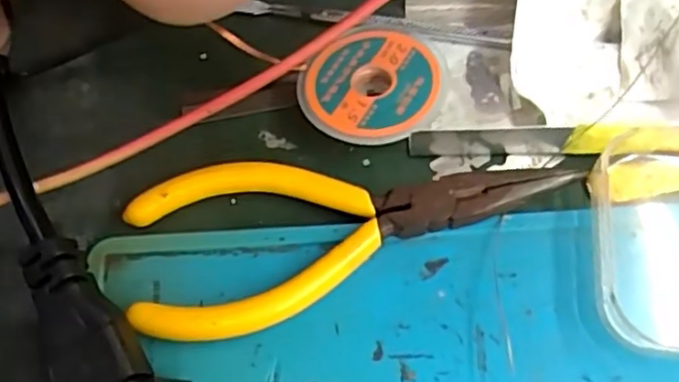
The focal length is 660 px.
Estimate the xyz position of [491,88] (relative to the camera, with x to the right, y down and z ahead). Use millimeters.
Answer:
(49, -33, 211)

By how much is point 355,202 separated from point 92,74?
0.334ft

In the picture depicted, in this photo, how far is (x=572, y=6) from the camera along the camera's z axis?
0.674ft

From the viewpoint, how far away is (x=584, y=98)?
0.673 ft

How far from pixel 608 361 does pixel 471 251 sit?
0.04 metres

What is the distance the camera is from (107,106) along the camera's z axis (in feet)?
0.72

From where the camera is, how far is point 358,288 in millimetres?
184

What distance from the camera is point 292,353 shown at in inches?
7.00

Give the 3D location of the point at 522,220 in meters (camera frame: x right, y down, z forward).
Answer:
(0.053, 0.009, 0.189)

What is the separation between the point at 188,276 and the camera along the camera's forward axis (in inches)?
7.46

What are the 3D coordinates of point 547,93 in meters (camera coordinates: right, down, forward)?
(0.065, -0.030, 0.205)

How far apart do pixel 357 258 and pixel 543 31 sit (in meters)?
0.09

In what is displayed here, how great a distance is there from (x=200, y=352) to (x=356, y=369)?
0.04m

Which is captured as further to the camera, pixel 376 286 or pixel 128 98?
pixel 128 98

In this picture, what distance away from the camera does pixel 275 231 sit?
0.19 metres

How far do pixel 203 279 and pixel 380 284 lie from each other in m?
0.05

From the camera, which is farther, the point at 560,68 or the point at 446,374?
the point at 560,68

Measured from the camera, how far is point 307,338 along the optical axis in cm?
17.9

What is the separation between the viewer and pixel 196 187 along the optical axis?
194mm

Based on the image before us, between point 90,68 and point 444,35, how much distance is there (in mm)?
119

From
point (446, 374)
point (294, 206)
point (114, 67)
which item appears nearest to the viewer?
point (446, 374)

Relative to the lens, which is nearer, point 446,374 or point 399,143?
point 446,374

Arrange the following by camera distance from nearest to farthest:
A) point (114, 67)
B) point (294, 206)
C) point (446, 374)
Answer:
point (446, 374) → point (294, 206) → point (114, 67)
